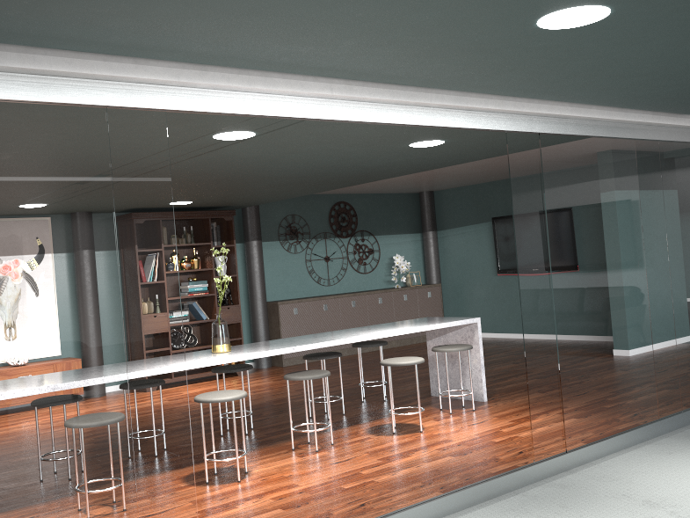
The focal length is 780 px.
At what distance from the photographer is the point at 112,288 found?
2767 millimetres

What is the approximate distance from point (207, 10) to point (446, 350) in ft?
13.9

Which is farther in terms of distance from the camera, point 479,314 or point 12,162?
point 479,314

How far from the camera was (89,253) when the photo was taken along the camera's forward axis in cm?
272

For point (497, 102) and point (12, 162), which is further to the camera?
point (497, 102)

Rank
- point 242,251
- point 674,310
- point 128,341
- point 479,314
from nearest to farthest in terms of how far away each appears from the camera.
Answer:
point 128,341 < point 674,310 < point 242,251 < point 479,314

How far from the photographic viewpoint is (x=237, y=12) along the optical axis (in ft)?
7.77

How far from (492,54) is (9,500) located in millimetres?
2433

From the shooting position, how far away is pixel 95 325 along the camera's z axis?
2720mm

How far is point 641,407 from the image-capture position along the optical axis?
4.91 meters

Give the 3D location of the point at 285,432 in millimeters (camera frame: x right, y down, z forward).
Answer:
(-454, 1313, 5905)

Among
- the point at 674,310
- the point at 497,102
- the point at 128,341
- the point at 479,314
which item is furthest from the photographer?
the point at 479,314

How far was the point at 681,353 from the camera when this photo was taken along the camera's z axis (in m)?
5.25

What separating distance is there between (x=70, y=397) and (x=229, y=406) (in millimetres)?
4636

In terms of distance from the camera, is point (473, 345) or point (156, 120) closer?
point (156, 120)

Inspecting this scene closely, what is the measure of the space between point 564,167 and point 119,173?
107 inches

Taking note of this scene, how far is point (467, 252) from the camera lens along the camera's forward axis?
1159 cm

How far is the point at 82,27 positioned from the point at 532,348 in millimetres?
2899

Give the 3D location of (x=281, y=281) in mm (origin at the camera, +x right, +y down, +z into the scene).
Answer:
(-843, 303, 10336)

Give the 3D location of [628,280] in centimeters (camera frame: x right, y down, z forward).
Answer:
(175, 13, 490)

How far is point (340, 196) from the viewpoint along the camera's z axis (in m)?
11.1

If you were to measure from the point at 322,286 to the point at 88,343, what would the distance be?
8.09 m

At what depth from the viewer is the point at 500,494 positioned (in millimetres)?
4005
